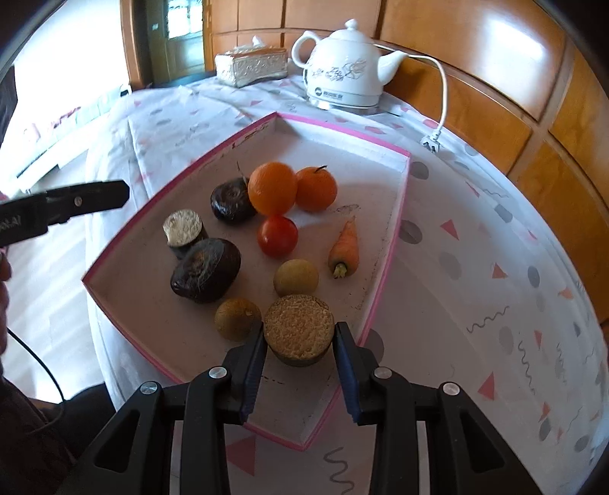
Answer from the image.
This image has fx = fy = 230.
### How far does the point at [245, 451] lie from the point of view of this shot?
Somewhere near 0.104 metres.

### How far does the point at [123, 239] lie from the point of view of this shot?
Somewhere near 0.148 metres.

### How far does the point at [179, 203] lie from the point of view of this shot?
Somewhere near 0.195 metres.

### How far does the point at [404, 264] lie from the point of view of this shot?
Somewhere near 0.183 metres.

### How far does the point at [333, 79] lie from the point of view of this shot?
Somewhere near 0.307 metres.

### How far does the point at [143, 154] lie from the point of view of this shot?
Somewhere near 0.258 metres.

